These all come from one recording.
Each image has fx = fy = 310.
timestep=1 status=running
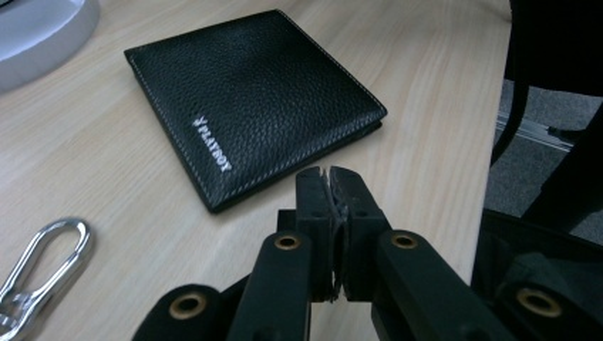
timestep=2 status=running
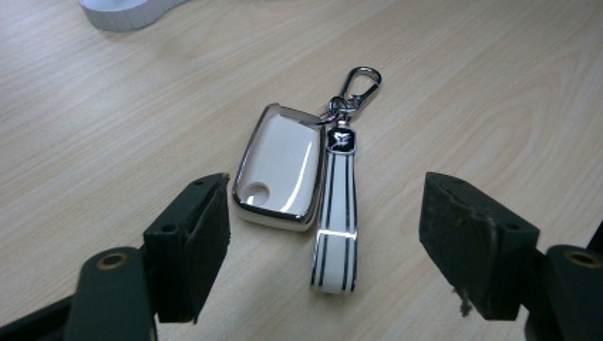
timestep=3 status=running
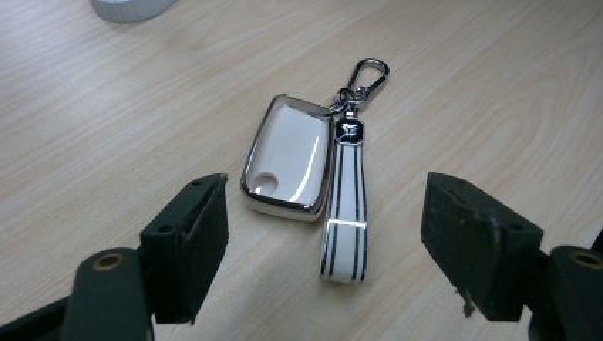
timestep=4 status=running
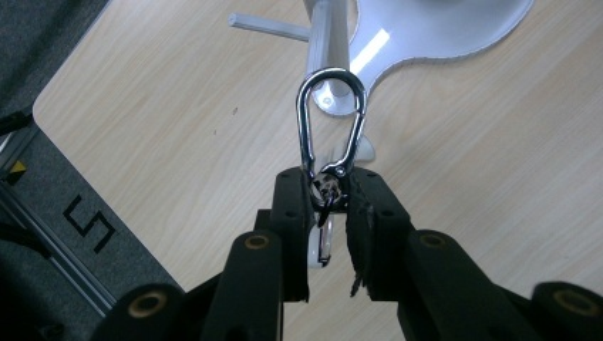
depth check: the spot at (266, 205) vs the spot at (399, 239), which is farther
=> the spot at (266, 205)
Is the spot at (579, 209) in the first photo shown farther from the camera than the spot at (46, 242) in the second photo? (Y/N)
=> Y
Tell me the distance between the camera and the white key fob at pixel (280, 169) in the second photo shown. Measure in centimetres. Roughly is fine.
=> about 15 centimeters
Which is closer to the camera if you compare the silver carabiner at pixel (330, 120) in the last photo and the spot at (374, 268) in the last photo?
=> the spot at (374, 268) in the last photo
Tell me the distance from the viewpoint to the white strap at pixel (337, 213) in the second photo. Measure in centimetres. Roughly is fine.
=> about 14 centimeters
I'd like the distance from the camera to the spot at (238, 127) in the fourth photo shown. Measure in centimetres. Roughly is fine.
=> about 34 centimeters
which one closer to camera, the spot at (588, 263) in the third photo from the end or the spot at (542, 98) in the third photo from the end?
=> the spot at (588, 263) in the third photo from the end
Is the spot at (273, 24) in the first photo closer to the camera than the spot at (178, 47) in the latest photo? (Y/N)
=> Y
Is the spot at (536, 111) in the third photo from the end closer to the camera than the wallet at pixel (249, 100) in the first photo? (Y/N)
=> N
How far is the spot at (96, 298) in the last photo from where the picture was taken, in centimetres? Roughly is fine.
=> about 104 centimeters
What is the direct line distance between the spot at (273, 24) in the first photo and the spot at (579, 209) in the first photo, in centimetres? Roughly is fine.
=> about 39 centimeters
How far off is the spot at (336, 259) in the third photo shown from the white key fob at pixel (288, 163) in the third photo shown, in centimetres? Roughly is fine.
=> about 5 centimeters
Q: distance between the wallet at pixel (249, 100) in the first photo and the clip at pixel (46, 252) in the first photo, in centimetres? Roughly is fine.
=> about 11 centimeters
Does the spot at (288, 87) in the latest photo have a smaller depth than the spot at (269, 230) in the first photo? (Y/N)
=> N
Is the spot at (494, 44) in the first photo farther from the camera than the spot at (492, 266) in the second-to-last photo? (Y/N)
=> Y
